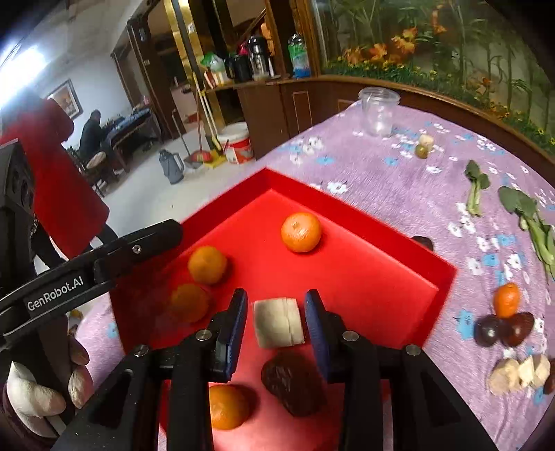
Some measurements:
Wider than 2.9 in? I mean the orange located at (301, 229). No
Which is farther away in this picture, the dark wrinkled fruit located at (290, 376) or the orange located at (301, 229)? orange
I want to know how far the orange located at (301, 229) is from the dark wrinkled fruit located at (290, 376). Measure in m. 0.117
